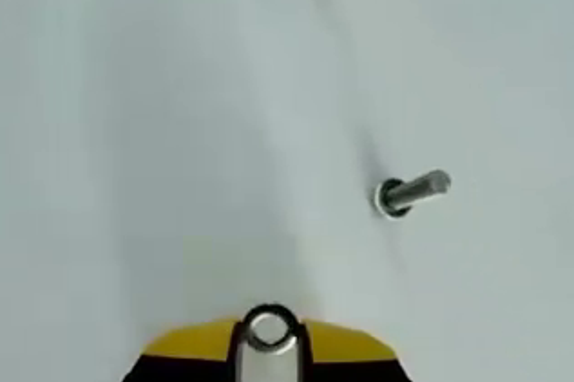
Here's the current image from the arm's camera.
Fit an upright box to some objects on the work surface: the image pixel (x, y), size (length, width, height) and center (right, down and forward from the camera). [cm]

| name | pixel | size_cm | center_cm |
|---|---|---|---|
| silver metal bolt | [393, 198] | [1.7, 1.1, 6.0] | [5.0, 0.3, 16.0] |

